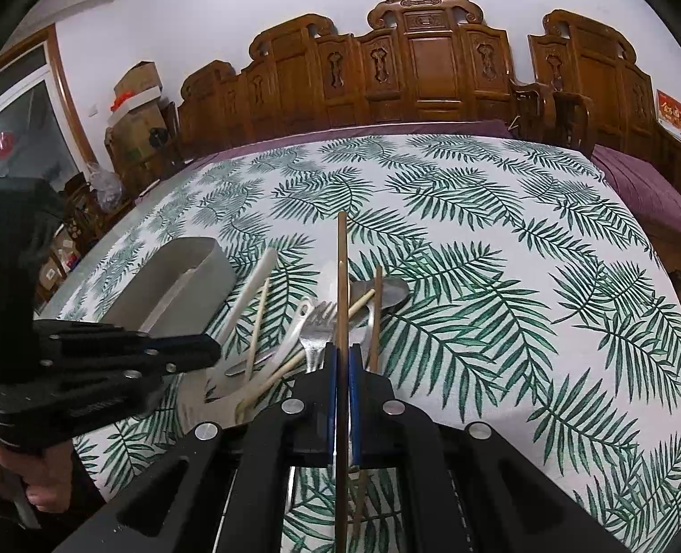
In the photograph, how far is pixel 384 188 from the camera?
15.40 inches

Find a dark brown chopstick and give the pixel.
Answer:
[342,274]

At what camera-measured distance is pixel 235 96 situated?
133.7cm

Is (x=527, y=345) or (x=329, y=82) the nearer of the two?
(x=527, y=345)

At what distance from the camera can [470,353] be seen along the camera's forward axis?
183 mm

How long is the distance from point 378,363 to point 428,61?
127.4 centimetres

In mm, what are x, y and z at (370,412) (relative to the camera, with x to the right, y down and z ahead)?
(9, 42, 78)

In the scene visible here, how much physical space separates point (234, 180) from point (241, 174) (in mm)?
30

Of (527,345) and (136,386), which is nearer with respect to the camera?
(136,386)

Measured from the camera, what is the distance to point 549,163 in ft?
1.238

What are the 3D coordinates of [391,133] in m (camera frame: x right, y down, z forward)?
(0.199, -0.558, 0.967)

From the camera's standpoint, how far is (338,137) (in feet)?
3.529

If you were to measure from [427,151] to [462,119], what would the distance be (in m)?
0.753

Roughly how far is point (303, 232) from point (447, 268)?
18.6 cm

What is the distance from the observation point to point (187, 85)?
4.574 ft

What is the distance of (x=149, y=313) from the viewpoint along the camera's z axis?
11.89 inches

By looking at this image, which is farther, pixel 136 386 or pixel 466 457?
pixel 136 386

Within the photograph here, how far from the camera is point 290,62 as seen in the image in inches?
44.00
